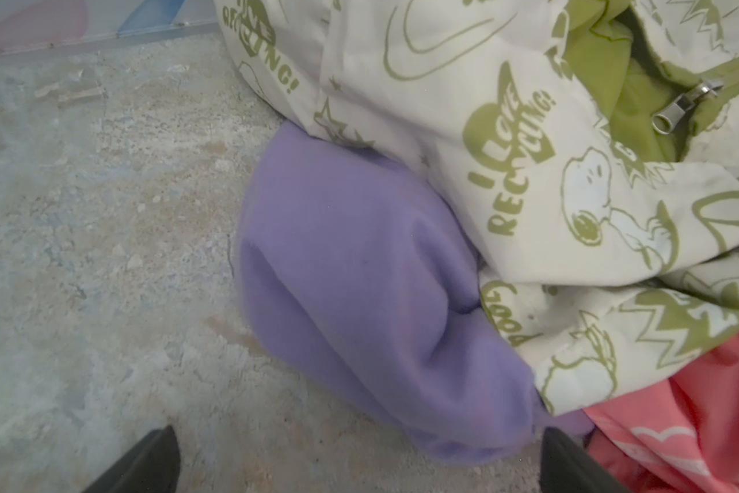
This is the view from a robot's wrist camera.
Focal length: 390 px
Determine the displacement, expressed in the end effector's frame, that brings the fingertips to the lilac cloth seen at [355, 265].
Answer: Right: 0.1 cm / up: 2.6 cm / forward: 3.8 cm
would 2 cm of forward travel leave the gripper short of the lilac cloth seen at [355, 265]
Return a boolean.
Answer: True
